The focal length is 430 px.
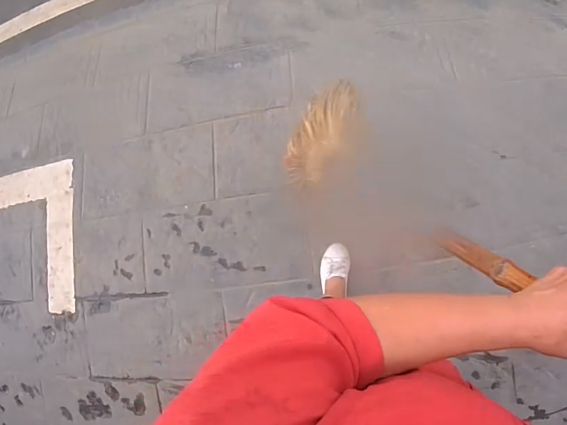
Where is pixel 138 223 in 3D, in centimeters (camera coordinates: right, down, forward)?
(-55.3, 4.6, 156.3)

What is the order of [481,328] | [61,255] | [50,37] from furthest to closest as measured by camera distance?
[50,37]
[61,255]
[481,328]

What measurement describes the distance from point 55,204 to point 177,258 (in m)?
0.679

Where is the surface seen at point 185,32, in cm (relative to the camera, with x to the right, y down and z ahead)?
(-45.5, -77.3, 173.5)

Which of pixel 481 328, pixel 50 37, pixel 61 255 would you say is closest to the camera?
pixel 481 328

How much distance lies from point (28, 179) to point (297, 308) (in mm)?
1864

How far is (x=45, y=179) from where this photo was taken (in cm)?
171.6

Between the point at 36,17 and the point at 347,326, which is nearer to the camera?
the point at 347,326

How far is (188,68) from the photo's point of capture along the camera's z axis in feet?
5.395

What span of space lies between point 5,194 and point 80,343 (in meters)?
0.844

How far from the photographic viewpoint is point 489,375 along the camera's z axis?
1.213 m

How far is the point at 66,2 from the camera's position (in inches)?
77.61

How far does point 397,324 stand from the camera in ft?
1.140

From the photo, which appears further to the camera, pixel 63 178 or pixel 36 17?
pixel 36 17

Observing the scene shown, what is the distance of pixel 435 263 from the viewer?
1.287m

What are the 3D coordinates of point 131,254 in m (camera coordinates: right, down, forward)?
(-0.580, 0.161, 1.546)

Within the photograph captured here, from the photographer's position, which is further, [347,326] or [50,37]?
[50,37]

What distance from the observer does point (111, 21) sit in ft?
6.166

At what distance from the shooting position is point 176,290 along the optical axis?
1.482 meters

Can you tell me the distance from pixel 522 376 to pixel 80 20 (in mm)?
2551

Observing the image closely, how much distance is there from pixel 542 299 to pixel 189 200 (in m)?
1.343

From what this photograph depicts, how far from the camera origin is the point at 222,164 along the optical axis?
5.040 feet

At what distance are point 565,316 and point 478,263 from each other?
0.173m
